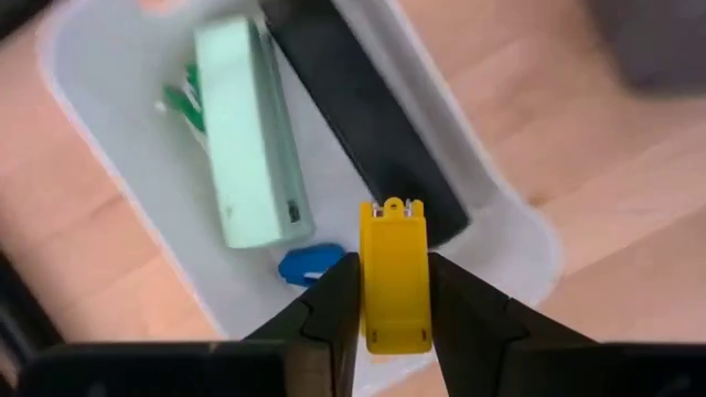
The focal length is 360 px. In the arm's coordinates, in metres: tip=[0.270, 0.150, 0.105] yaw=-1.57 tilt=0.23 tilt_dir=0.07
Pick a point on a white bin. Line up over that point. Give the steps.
White bin: pixel (116, 50)
Where the gripper would land: (388, 264)
Error right in the picture ≈ -0.122 m
Error up in the picture ≈ 0.083 m
Picture right, in the arm's axes = (cos(yaw), sin(yaw)) = (cos(-1.57), sin(-1.57)) = (0.001, -1.000)
Picture up, in the arm's axes = (-sin(yaw), cos(yaw)) = (1.000, 0.001)
Move = error right × picture right + error up × picture up = -0.122 × (0.001, -1.000) + 0.083 × (1.000, 0.001) = (0.083, 0.122) m
Goal = tip + move = (0.270, 0.150) + (0.083, 0.122) = (0.353, 0.272) m
Length of the move = √(0.083² + 0.122²) = 0.148 m
Lined up already (within 0.02 m)? 0.148 ≥ 0.02, so no
